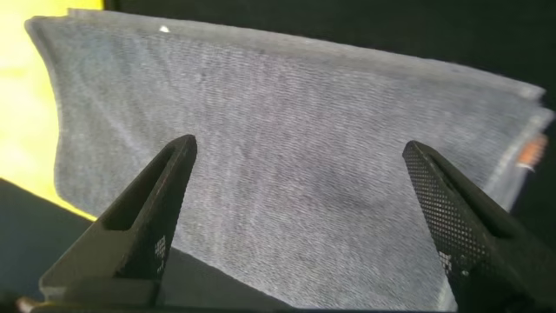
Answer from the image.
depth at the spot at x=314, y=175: 0.189 m
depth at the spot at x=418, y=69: 0.152 m
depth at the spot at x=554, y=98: 0.137 m
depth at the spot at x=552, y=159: 0.145 m
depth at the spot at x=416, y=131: 0.161 m
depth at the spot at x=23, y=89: 0.267 m
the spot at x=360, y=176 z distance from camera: 0.178 m
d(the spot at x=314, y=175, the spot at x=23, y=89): 0.289 m
